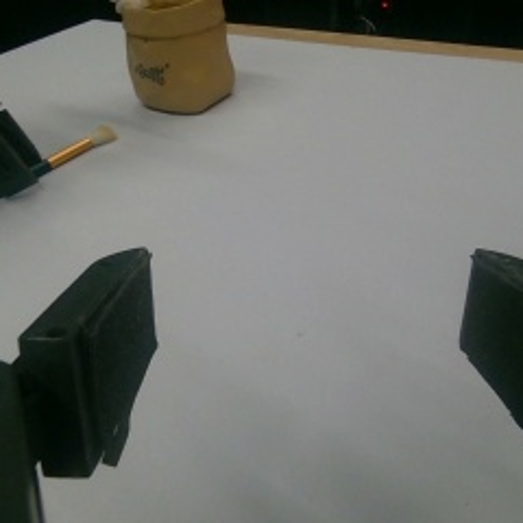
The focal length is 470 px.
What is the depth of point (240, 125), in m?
0.344
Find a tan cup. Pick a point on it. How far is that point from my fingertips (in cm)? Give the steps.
Where the fingertips would meet: pixel (304, 297), depth ≈ 11.2 cm
Tan cup: pixel (179, 55), depth ≈ 34.1 cm
Ahead = object depth - fingertip depth = 34.1 - 11.2 = 22.9 cm
Right of the fingertips ≈ -7.1 cm
Down from the fingertips ≈ -15.8 cm
Distance = √(ahead² + right² + down²) = √(22.9² + (-7.1)² + (-15.8)²) = 28.7 cm
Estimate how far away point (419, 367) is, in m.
0.173
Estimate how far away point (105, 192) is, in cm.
29.3
